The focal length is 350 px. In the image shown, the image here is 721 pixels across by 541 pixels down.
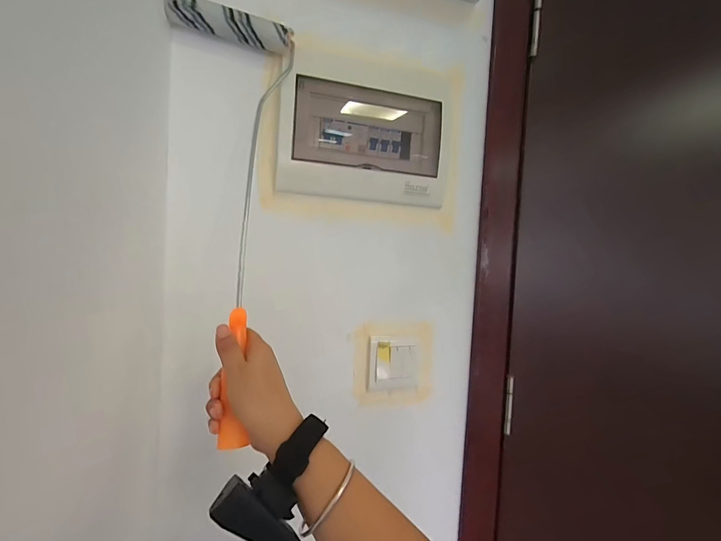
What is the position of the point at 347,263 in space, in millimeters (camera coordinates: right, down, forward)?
(-22, -13, 604)

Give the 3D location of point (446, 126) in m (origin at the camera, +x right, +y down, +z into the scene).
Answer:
(0.137, -0.229, 0.548)

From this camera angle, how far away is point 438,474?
621 mm

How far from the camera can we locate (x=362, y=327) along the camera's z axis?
56.0 centimetres

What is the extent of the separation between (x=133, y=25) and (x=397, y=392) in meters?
0.61

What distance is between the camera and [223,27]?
0.44m

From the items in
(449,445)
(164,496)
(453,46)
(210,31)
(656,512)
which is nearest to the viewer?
(210,31)

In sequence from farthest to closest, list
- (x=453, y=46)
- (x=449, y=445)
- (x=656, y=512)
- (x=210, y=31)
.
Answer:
(x=656, y=512) > (x=449, y=445) > (x=453, y=46) > (x=210, y=31)

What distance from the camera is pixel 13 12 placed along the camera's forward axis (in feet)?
1.04

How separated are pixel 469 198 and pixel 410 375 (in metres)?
0.32

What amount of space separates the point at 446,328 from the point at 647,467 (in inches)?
61.61

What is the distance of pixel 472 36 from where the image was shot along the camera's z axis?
1.847 ft

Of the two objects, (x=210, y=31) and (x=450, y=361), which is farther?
(x=450, y=361)

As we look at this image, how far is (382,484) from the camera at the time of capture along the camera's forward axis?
0.58 meters

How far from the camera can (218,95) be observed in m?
0.48

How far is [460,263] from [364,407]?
29.1 centimetres

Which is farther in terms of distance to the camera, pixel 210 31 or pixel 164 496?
pixel 164 496

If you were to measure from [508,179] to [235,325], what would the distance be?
1.681 ft

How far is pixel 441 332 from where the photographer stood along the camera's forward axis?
607 mm

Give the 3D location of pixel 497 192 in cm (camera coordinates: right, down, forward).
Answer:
(24.0, -13.8, 60.8)

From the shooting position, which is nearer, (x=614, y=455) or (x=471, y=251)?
(x=471, y=251)

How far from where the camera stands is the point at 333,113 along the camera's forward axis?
1.799 feet

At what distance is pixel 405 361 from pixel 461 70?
49.0 cm
